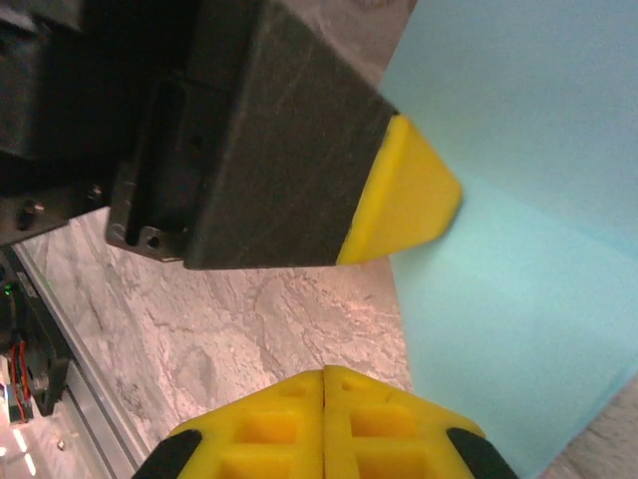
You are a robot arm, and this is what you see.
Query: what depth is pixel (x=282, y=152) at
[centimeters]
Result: 7.9 cm
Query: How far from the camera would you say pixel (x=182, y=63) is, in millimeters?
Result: 83 mm
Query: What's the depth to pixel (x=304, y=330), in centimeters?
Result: 14.9 cm
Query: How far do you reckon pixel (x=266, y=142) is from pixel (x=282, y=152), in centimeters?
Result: 0.4 cm
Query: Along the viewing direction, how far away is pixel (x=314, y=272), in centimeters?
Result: 14.6 cm
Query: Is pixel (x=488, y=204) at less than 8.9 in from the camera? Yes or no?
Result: Yes
